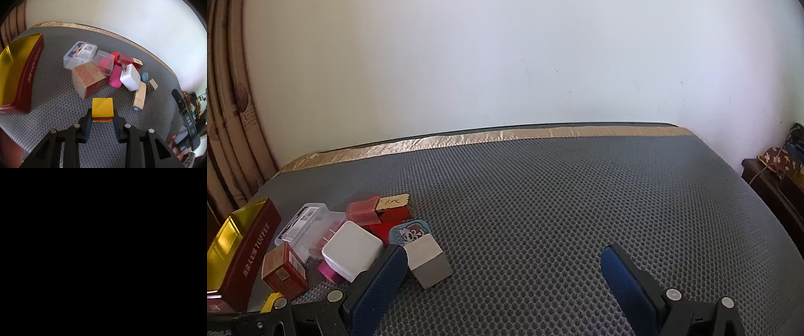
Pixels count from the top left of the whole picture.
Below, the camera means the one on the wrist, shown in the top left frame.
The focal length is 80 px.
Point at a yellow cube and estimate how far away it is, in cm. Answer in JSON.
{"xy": [102, 108], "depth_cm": 10.3}
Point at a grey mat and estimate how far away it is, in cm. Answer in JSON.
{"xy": [54, 98], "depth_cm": 13.2}
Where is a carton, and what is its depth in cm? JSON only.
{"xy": [88, 76], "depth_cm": 12.4}
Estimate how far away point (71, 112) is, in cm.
13.2
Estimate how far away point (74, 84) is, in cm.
14.2
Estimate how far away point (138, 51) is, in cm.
32.9
